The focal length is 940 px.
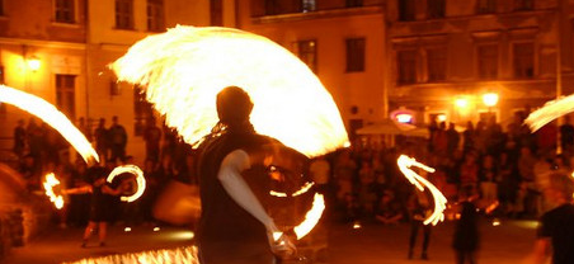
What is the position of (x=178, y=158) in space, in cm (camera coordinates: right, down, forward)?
(-218, 52, 1886)

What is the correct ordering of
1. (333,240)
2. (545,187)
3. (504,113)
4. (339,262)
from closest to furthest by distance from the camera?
(545,187), (339,262), (333,240), (504,113)

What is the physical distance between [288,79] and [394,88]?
32.2 metres

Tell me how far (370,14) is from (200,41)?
110 feet

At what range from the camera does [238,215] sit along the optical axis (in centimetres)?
557

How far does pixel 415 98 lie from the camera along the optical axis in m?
44.0

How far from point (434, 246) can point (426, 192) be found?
2.04 metres

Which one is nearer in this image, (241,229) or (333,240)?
(241,229)

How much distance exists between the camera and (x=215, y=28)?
11744mm

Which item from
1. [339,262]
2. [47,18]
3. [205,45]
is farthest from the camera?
[47,18]

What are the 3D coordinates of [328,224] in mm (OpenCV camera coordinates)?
(884, 1983, 20440)

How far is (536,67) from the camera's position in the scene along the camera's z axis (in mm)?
41186

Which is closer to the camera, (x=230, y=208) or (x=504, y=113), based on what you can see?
(x=230, y=208)

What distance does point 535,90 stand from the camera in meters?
41.2

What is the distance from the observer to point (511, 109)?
41.9 m

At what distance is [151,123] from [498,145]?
551 inches

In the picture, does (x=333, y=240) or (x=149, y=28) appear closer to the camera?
(x=333, y=240)

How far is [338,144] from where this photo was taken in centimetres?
1493

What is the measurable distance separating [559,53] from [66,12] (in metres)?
21.2

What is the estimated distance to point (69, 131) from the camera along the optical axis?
1581 centimetres

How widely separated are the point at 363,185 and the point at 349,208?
0.61 meters

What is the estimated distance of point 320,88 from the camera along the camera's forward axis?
1252cm

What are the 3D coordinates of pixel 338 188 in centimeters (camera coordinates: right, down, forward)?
(116, 128, 2146)
